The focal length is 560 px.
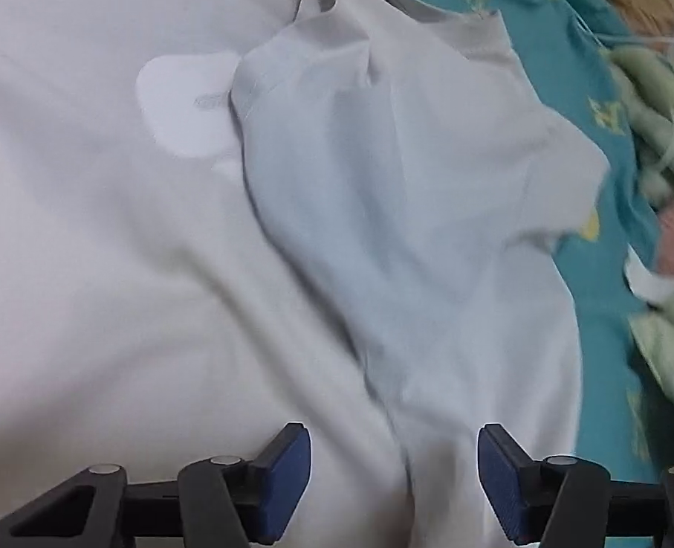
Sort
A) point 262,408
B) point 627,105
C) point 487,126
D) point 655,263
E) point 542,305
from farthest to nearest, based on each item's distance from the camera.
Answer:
point 627,105, point 655,263, point 487,126, point 542,305, point 262,408

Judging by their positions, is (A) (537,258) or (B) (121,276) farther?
(A) (537,258)

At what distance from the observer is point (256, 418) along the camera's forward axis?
0.15 meters

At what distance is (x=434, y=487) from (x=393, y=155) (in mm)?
137

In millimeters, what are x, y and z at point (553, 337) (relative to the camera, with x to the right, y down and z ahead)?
(96, 28, 233)

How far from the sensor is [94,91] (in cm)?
18.0

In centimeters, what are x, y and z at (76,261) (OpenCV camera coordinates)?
(-7.7, -0.4, 15.1)

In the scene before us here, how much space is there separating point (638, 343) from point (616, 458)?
0.11 metres

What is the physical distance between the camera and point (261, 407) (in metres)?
0.16

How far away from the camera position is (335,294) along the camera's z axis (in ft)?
0.61

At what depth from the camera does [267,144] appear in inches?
8.14

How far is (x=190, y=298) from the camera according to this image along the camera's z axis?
0.17m

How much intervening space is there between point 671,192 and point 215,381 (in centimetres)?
51.1

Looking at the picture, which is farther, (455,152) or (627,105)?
(627,105)

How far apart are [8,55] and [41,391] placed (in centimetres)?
12.1

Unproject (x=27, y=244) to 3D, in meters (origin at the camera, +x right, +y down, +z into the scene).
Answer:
(-0.091, -0.010, 0.144)

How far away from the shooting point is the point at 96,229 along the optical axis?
15.8 cm

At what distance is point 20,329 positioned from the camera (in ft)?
0.44

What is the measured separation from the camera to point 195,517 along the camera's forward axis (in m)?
0.08

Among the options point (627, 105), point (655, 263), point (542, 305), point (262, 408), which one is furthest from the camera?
point (627, 105)

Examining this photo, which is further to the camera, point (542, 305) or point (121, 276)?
point (542, 305)

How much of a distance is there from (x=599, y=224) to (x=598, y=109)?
19.3cm

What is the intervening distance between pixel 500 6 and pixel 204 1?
335mm
